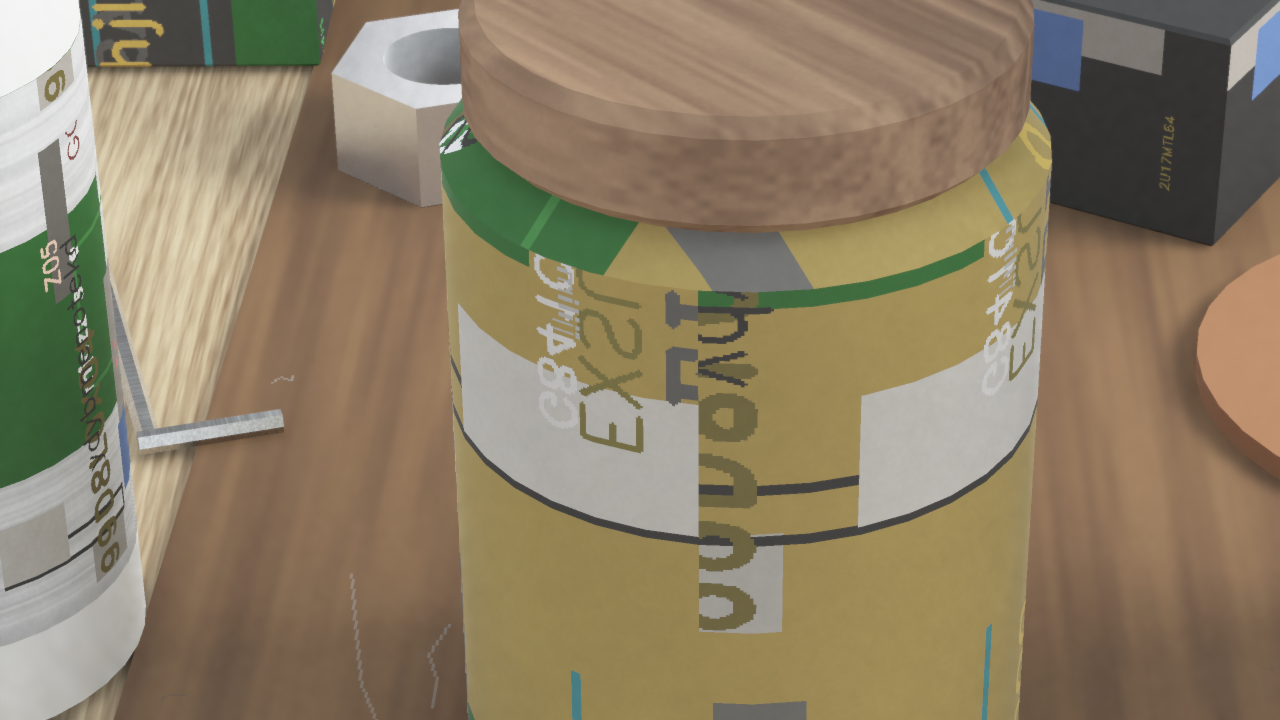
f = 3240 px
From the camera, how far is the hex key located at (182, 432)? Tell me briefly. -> Approximately 52.2 cm.
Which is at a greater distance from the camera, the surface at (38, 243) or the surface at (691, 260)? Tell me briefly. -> I'd go with the surface at (38, 243).
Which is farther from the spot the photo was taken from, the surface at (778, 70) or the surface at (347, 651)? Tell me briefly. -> The surface at (347, 651), I'd say.
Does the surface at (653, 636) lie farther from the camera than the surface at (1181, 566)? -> no
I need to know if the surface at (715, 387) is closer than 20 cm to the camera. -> no
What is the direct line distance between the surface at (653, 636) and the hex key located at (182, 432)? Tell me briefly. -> Best guess: 14.6 cm.
